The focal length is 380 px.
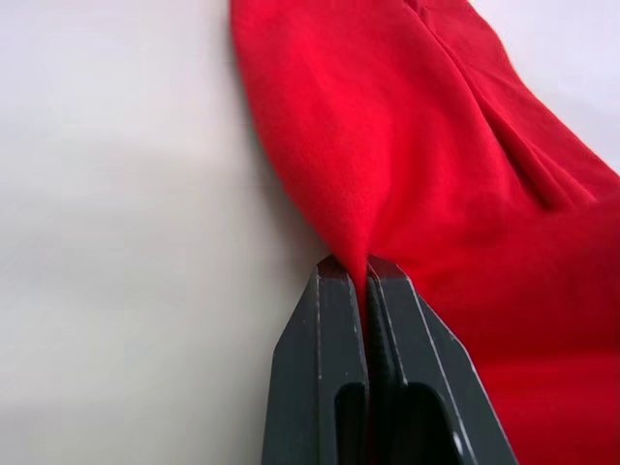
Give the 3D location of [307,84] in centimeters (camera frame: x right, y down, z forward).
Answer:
(-0.1, -4.6, 12.1)

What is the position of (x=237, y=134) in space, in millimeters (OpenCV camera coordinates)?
(-23, -31, 123)

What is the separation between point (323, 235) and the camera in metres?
0.088

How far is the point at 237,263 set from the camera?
0.101m

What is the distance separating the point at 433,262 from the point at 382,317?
4.2 cm

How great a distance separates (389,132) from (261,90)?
44 millimetres

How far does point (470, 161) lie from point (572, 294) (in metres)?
0.050

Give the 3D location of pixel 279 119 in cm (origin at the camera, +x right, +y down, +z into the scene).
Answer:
(-0.9, -3.2, 10.8)

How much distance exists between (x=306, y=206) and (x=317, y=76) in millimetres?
58

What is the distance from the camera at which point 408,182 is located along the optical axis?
115 mm

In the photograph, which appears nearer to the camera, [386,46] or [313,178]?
[313,178]

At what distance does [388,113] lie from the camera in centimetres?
13.2

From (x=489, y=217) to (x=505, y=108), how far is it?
0.200 feet

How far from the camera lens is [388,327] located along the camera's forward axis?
0.065 metres

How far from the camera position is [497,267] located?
0.334 feet

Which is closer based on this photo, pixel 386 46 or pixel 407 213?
pixel 407 213

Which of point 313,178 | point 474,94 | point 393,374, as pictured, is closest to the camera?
point 393,374

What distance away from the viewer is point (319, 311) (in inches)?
2.59

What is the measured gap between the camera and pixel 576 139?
0.143 meters

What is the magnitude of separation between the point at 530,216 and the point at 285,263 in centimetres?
7.8

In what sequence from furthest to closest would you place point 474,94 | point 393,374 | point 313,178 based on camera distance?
point 474,94 → point 313,178 → point 393,374

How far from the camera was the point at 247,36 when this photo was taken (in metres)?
0.138
